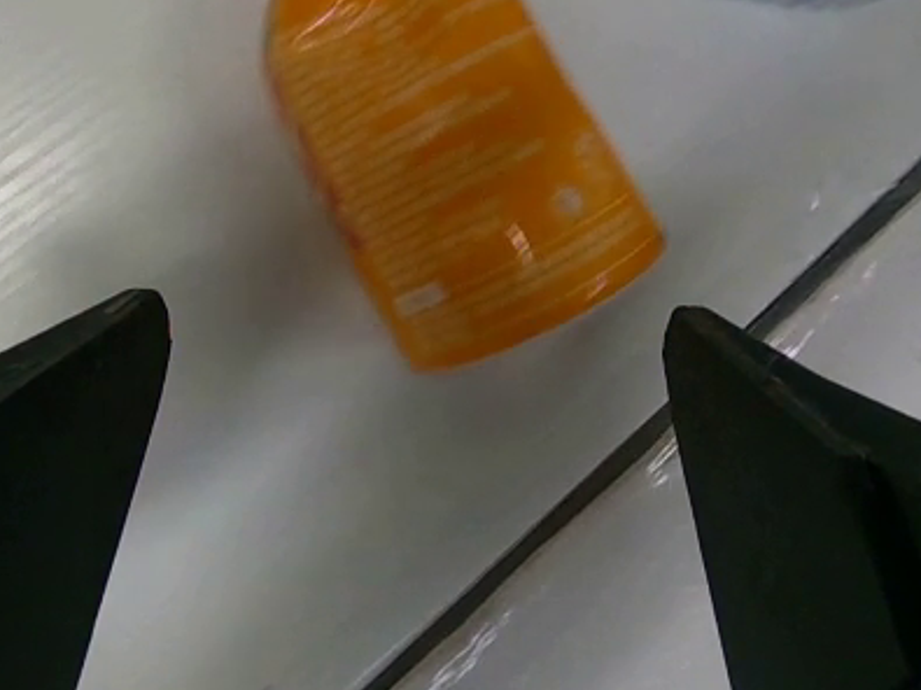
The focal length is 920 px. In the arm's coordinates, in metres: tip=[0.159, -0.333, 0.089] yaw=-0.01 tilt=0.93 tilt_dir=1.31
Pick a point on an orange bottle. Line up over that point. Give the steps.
Orange bottle: at (490, 213)
Where the gripper would land: (364, 305)
Offset right in the picture ≈ 0.019 m
Offset up in the picture ≈ 0.018 m
Picture right, in the arm's axes = (cos(yaw), sin(yaw)) = (cos(-0.01), sin(-0.01)) = (1.000, -0.010)
Picture up, in the arm's axes = (-sin(yaw), cos(yaw)) = (0.010, 1.000)
Move = offset right * picture right + offset up * picture up = 0.019 * (1.000, -0.010) + 0.018 * (0.010, 1.000) = (0.019, 0.018) m
New position = tip + move = (0.159, -0.333) + (0.019, 0.018) = (0.178, -0.315) m
Length of the move = sqrt(0.019^2 + 0.018^2) = 0.026 m
Lined up before the move (within 0.02 m)? 0.026 >= 0.02, so no
